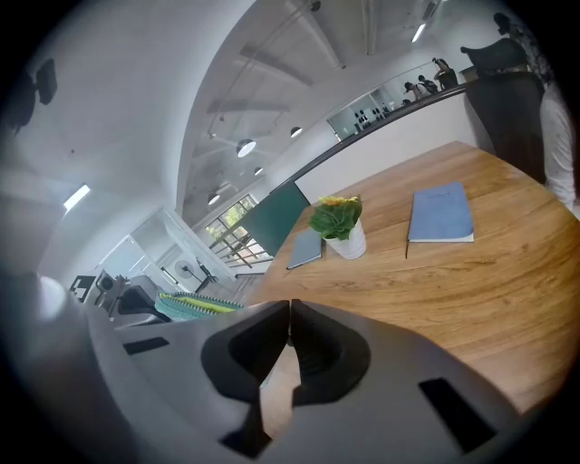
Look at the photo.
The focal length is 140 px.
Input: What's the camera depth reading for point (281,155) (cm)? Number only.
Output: 531.0
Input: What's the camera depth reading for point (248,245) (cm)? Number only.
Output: 283.2
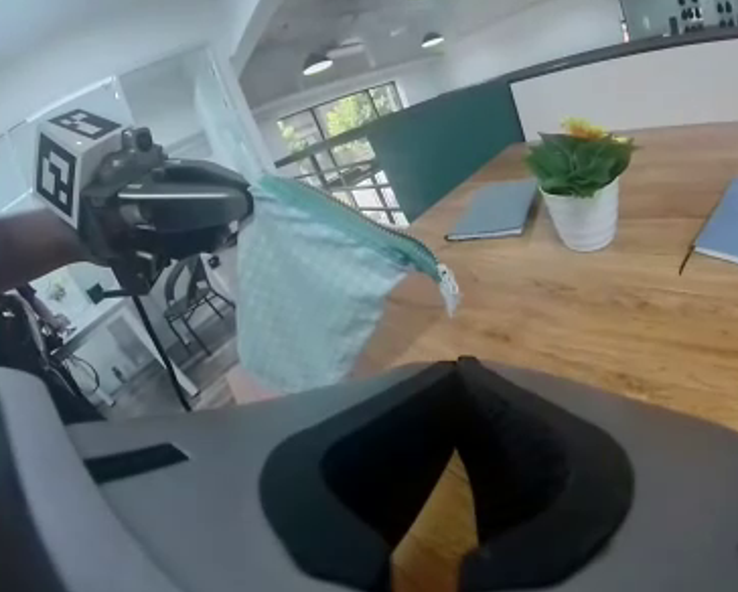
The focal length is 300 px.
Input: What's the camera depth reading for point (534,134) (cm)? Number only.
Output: 76.8
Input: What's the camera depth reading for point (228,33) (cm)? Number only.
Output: 221.8
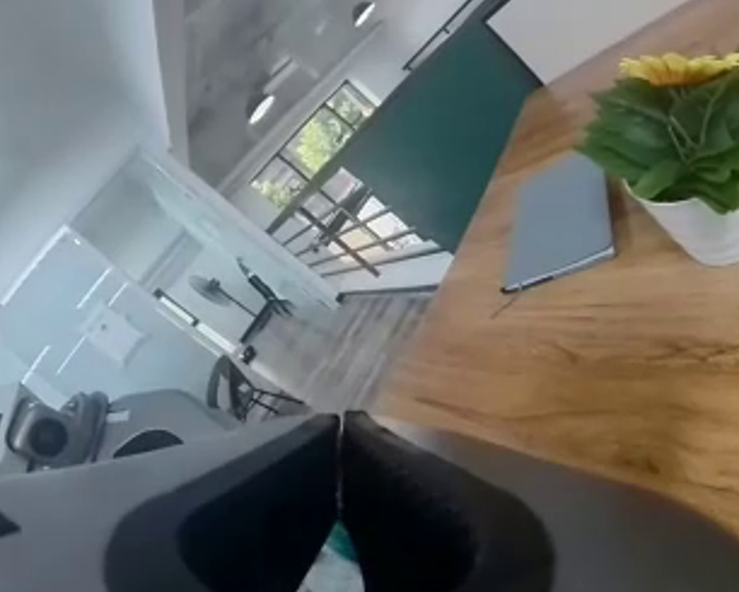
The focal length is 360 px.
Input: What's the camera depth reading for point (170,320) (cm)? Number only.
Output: 280.9
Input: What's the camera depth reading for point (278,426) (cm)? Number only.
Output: 10.4
